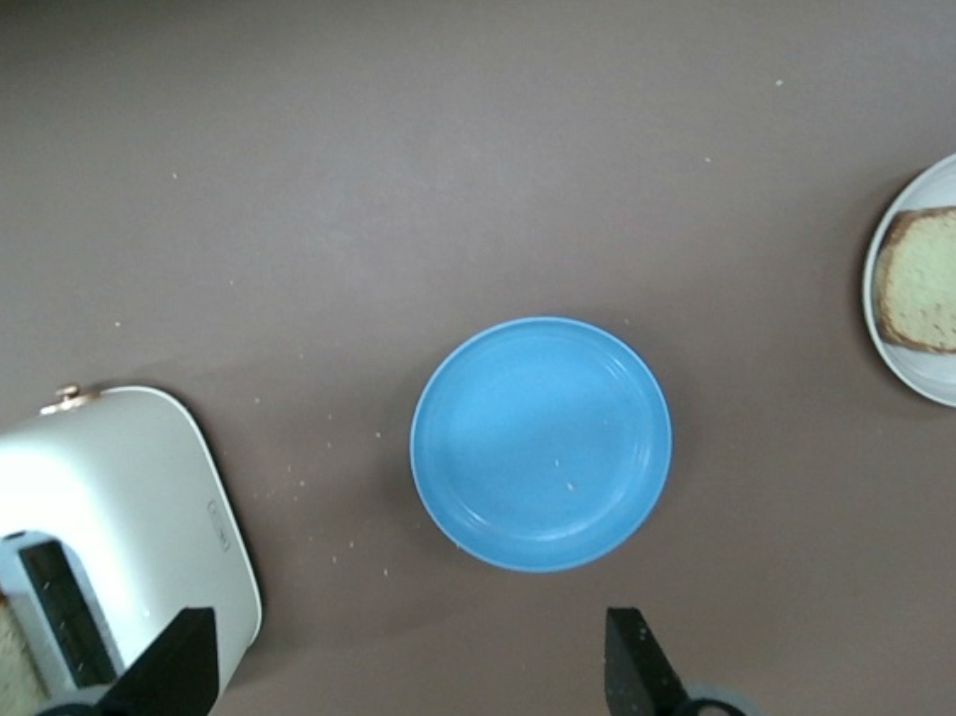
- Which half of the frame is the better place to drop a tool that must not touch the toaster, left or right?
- Right.
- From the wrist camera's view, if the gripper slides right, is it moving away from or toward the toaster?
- Away from.
